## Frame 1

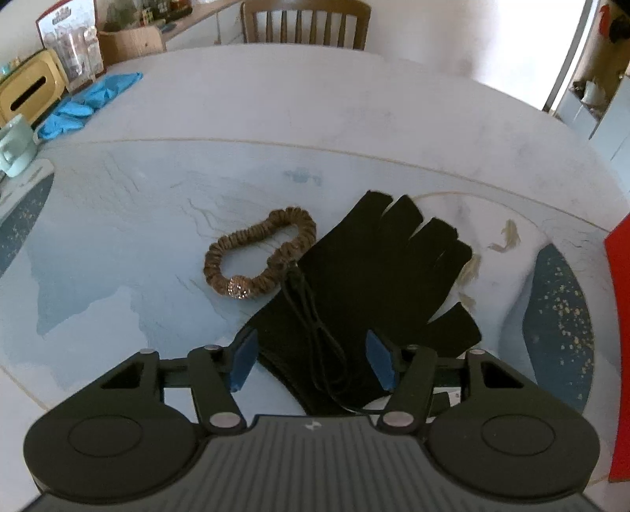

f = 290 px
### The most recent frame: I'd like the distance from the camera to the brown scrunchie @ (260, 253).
8.0 inches

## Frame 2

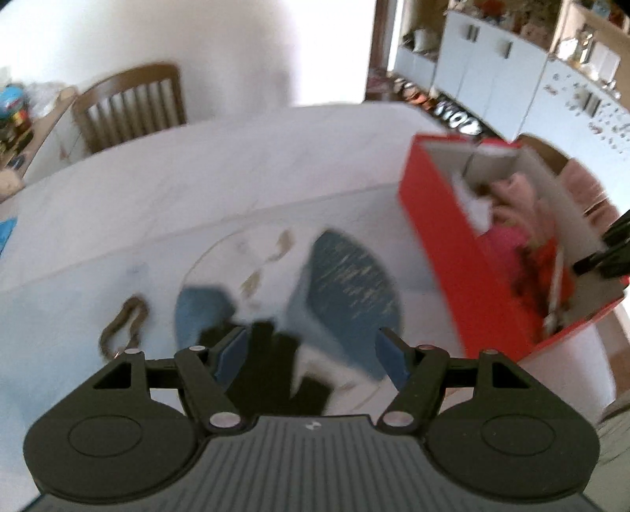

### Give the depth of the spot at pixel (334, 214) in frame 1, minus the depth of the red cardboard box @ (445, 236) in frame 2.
-2.8 inches

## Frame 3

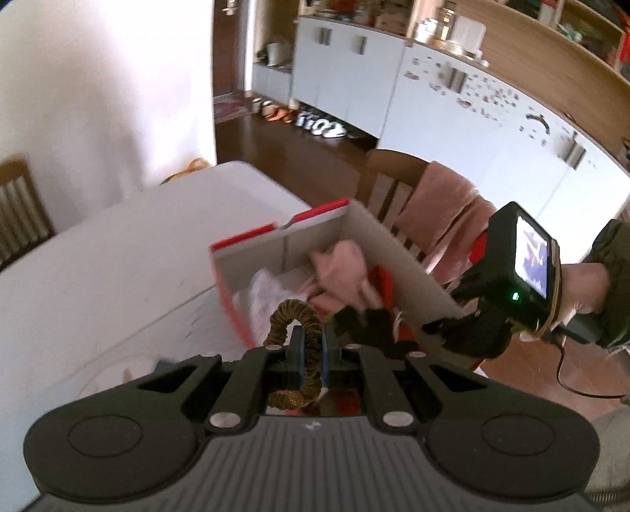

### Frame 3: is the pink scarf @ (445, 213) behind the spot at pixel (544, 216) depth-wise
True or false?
False

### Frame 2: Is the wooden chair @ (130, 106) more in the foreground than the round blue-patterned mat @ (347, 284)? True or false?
False

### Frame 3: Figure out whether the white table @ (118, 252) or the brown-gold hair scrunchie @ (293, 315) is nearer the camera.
The brown-gold hair scrunchie

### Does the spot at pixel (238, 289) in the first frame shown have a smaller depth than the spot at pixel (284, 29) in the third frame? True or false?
True

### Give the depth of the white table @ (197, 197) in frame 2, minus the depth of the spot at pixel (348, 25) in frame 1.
-14.9 inches

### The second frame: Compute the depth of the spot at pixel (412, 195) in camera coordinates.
14.1 inches

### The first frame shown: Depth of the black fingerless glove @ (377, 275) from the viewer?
7.7 inches

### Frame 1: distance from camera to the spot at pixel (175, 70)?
14.9 inches

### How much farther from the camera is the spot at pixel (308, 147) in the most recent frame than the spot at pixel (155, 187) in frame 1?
77.7 inches

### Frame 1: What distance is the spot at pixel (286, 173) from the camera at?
9.7 inches

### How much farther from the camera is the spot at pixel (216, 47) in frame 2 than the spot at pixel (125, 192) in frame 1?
25.2 inches

